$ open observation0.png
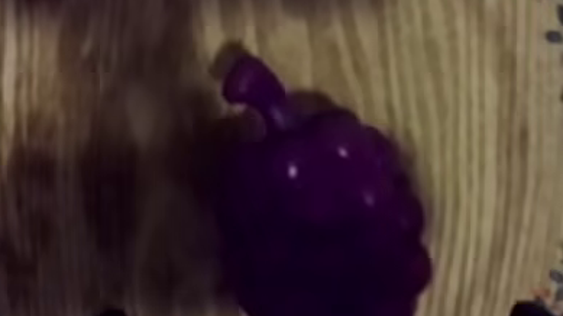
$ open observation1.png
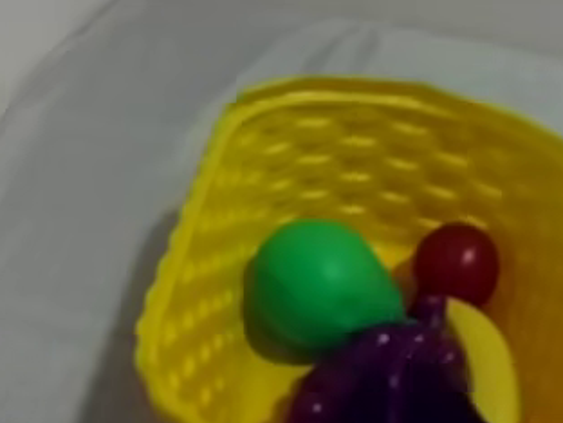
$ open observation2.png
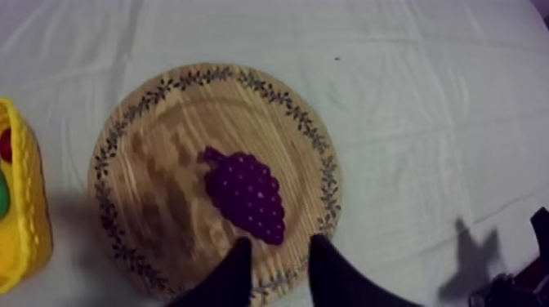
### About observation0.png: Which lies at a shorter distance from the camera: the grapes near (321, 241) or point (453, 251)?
The grapes near (321, 241) is in front.

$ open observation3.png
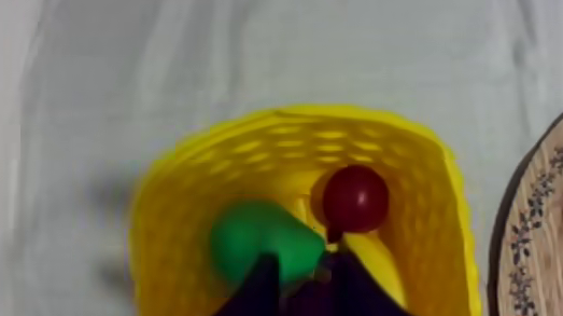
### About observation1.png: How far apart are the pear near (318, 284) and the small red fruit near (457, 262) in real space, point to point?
I get 3.4 inches.

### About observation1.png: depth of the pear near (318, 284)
13.0 inches from the camera.

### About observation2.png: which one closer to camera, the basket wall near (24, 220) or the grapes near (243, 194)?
It's the basket wall.

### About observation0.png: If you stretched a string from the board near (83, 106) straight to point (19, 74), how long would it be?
1.3 inches

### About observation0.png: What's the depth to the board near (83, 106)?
Maybe 8.6 inches.

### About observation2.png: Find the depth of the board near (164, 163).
Looks like 15.4 inches.

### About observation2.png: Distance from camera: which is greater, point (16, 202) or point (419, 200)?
Point (419, 200), it's more distant.

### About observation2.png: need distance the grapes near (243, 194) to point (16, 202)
10.3 inches

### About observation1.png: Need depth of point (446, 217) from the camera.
Close to 15.6 inches.

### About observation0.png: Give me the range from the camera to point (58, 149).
Approximately 8.7 inches.

